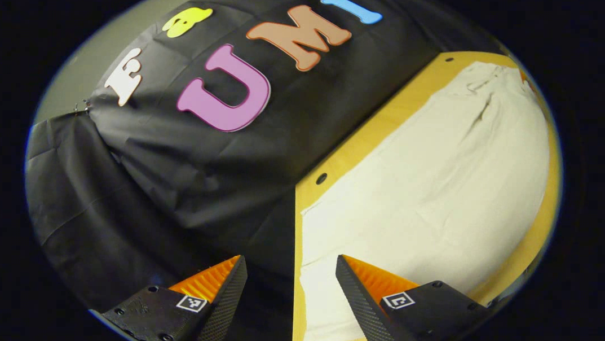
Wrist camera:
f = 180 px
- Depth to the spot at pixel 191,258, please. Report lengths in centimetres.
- approx. 52.4 centimetres
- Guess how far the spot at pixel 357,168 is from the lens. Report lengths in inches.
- approx. 19.7 inches
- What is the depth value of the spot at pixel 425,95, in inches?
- approx. 19.4 inches
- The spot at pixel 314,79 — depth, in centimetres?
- approx. 57.3 centimetres
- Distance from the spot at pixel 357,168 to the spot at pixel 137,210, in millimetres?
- approx. 836 millimetres
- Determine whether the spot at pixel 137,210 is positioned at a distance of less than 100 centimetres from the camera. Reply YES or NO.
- YES
